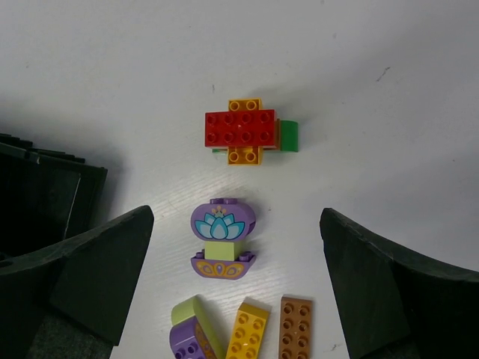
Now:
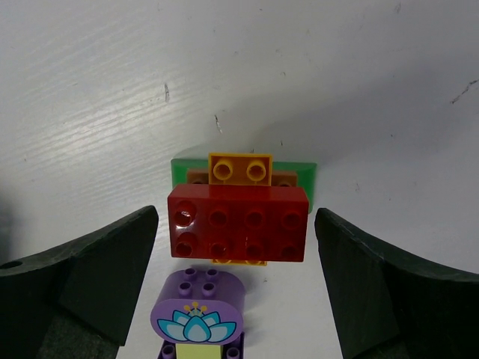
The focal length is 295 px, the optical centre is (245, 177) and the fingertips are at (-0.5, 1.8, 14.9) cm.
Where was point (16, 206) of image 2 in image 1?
[125, 160]
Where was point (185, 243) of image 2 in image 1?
[211, 134]
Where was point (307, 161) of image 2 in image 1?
[291, 120]
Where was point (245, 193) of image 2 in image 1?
[244, 111]
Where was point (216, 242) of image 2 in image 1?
[227, 132]
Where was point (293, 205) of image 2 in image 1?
[266, 111]
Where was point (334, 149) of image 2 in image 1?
[308, 113]
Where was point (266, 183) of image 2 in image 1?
[255, 110]
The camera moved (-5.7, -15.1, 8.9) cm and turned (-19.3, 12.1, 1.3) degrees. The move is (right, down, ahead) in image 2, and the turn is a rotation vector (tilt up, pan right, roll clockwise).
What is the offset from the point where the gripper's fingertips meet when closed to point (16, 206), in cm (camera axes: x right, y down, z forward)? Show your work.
Same point in image 1: (125, 160)
Lens distortion: small
With the camera's turn undone = (125, 160) rotated by (19.3, -12.1, -1.3) degrees = (27, 49)
Parallax in y = 49 - 206 = -157 px
Pixels from centre = 49 - 177 = -128 px
Depth = (focal length * move down - pixels from centre * move ahead) / parallax = (295 * (-15.1) - (-128) * 8.9) / (-157) = (-4454.5 - (-1139.2)) / (-157) = -3315.3 / (-157) = 21.1 cm
Right of the camera ≈ -16.7 cm
Down from the camera ≈ 2.1 cm
Offset = (right, down, depth) - fingertips = (-16.7, 2.1, 21.1) - (-0.5, 1.8, 14.9) = (-16.2, 0.3, 6.2) cm
Between the fingers? no
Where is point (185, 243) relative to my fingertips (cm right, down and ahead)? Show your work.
Same point in image 1: (211, 134)
Lens distortion: small
With the camera's turn undone = (211, 134) rotated by (19.3, -12.1, -1.3) degrees = (134, 19)
Parallax in y = 19 - 243 = -224 px
Pixels from centre = 19 - 177 = -158 px
Depth = (focal length * move down - pixels from centre * move ahead) / parallax = (295 * (-15.1) - (-158) * 8.9) / (-224) = (-4454.5 - (-1406.2)) / (-224) = -3048.3 / (-224) = 13.6 cm
Right of the camera = (x - centre x) * depth / focal length = (185 - 245) * 13.6 / 295 = -2.8 cm
Down from the camera = (y - centre y) * depth / focal length = (243 - 177) * 13.6 / 295 = 3.0 cm
Offset = (right, down, depth) - fingertips = (-2.8, 3.0, 13.6) - (-0.5, 1.8, 14.9) = (-2.3, 1.2, -1.3) cm
Between the fingers? maybe
